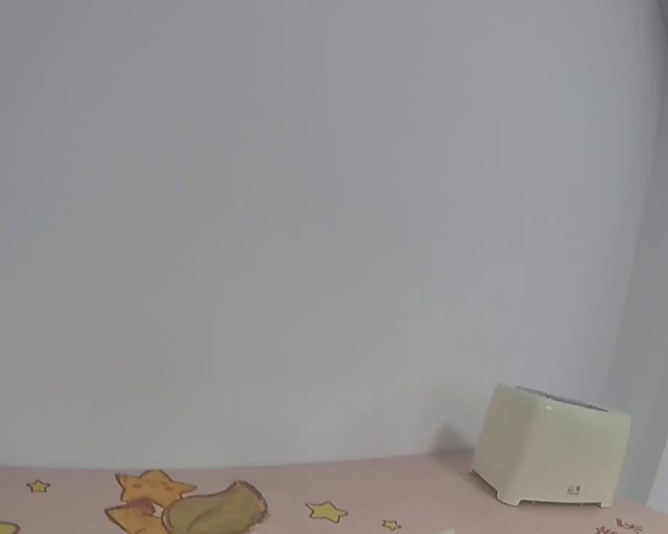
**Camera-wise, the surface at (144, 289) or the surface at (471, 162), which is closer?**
Looking at the surface at (144, 289) and the surface at (471, 162), the camera sits closer to the surface at (144, 289).

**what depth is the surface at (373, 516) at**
Seen from the camera, the surface at (373, 516) lies at a depth of 0.337 m.

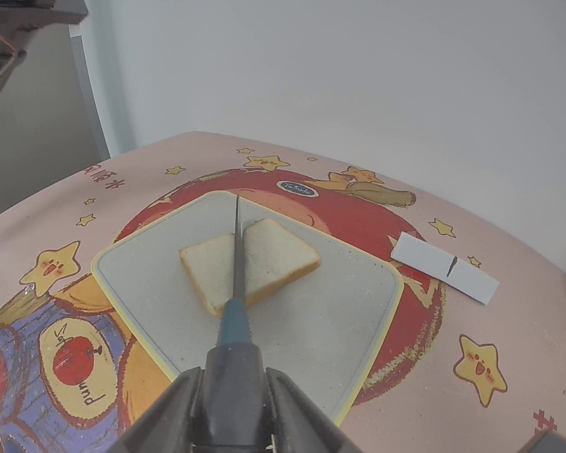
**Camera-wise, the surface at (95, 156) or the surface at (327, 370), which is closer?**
Looking at the surface at (95, 156) and the surface at (327, 370), the camera sits closer to the surface at (327, 370).

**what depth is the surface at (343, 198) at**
Seen from the camera, the surface at (343, 198) lies at a depth of 0.325 m.

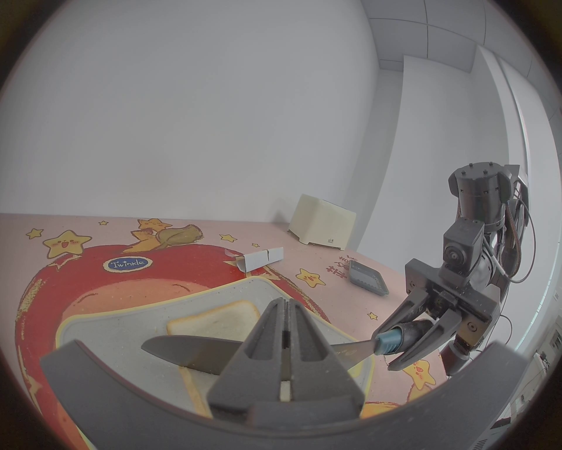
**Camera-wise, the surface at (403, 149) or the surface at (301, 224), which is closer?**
Looking at the surface at (403, 149) and the surface at (301, 224), the camera sits closer to the surface at (301, 224).

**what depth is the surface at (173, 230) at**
Seen from the camera, the surface at (173, 230) lies at a depth of 0.268 m.

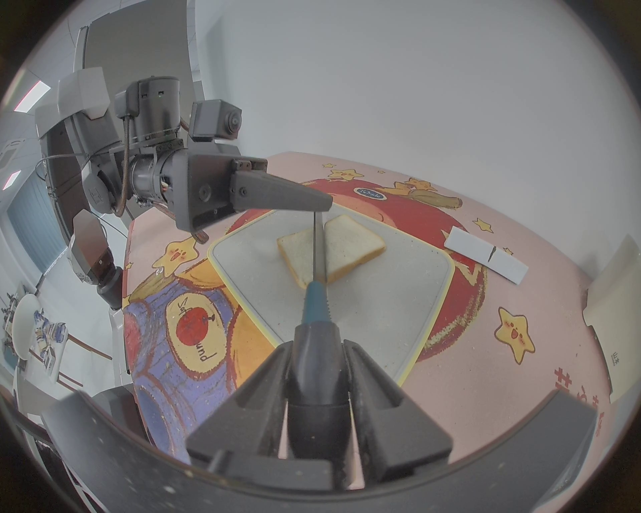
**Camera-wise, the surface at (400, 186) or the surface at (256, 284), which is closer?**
Looking at the surface at (400, 186) and the surface at (256, 284), the camera sits closer to the surface at (256, 284).

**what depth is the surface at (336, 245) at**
Seen from the camera, the surface at (336, 245) lies at a depth of 0.184 m.

